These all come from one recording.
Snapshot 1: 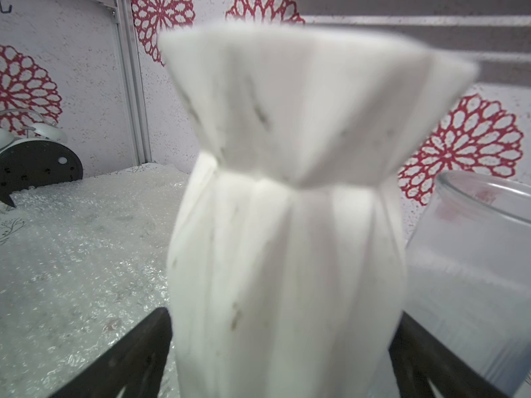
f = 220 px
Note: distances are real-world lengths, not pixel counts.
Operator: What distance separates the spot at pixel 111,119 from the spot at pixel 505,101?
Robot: Roughly 81.9 centimeters.
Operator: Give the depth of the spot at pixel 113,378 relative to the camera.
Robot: Roughly 6.8 centimeters.
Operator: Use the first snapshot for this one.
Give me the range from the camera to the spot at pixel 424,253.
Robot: Roughly 11.8 centimeters.
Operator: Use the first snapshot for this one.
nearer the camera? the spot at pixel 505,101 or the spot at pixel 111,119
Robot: The spot at pixel 505,101.
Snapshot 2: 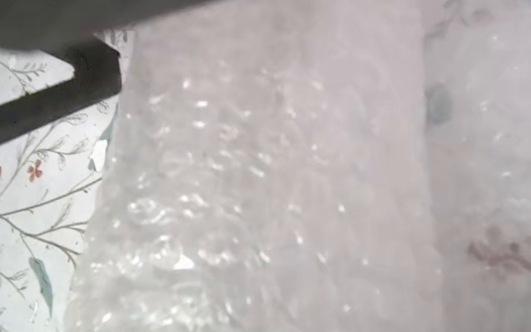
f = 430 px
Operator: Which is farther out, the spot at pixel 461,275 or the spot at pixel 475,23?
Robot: The spot at pixel 475,23.
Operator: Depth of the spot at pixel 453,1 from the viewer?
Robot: Roughly 17.1 centimeters.
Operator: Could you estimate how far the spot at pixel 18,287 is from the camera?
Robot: Roughly 20.7 centimeters.
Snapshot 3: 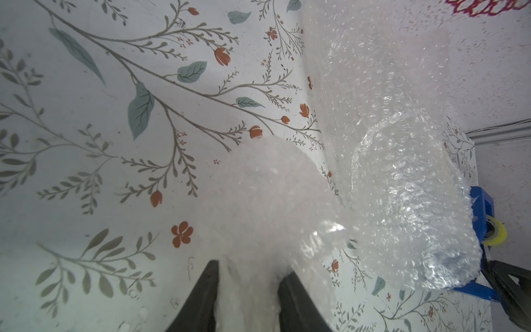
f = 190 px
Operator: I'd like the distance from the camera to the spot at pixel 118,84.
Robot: Roughly 12.9 centimeters.
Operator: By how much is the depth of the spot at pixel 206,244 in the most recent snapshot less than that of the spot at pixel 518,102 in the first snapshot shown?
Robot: 13.9 centimeters.
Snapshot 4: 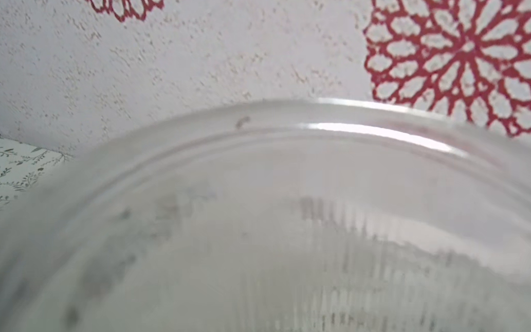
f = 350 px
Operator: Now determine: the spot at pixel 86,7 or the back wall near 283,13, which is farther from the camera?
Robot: The spot at pixel 86,7.
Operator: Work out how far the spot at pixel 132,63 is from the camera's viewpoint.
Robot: Roughly 46.0 centimeters.
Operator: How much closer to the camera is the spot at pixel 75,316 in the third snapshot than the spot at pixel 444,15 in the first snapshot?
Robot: 17.8 centimeters.
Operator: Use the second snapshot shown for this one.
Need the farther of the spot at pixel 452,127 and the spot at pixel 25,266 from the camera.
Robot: The spot at pixel 25,266.
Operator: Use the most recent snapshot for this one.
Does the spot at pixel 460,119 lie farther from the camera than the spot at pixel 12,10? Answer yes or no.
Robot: No.
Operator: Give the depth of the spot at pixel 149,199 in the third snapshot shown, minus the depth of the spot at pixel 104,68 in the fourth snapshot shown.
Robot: -36.0 centimeters.
